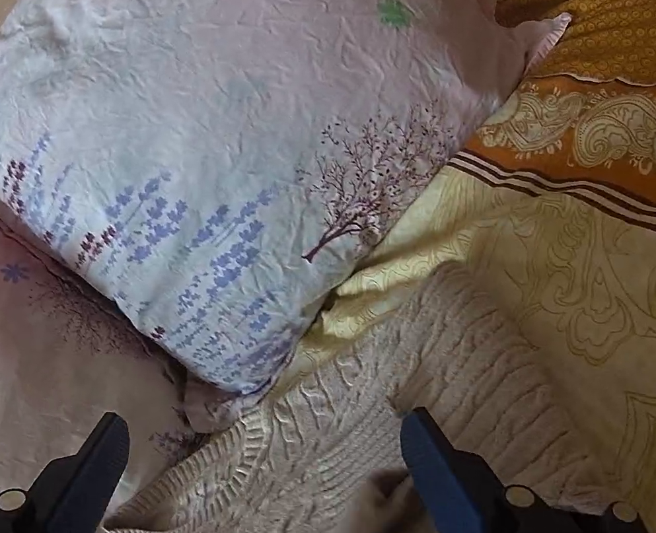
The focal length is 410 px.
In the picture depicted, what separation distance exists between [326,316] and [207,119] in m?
0.166

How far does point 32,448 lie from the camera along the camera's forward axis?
9.88 inches

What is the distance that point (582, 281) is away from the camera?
155 mm

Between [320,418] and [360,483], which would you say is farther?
[320,418]

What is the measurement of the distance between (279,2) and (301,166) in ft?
0.350

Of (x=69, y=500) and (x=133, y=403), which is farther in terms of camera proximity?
(x=133, y=403)

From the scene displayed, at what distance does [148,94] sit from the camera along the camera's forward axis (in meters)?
0.220

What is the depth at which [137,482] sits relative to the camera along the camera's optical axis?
28.6 centimetres

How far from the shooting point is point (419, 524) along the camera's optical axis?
131 mm

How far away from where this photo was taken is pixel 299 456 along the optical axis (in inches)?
8.74

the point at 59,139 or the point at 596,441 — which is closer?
the point at 596,441

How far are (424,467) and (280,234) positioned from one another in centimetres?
19.7

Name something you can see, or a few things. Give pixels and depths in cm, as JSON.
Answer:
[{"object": "pillows", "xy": [213, 155], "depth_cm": 23.6}]

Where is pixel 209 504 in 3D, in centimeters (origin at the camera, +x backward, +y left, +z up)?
(-25.6, 8.4, -17.8)

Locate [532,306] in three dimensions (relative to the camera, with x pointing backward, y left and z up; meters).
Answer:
(-0.172, -0.096, -0.016)

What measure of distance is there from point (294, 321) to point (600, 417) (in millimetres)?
226

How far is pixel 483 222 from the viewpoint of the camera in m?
0.218

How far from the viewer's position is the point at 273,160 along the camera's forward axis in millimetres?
243
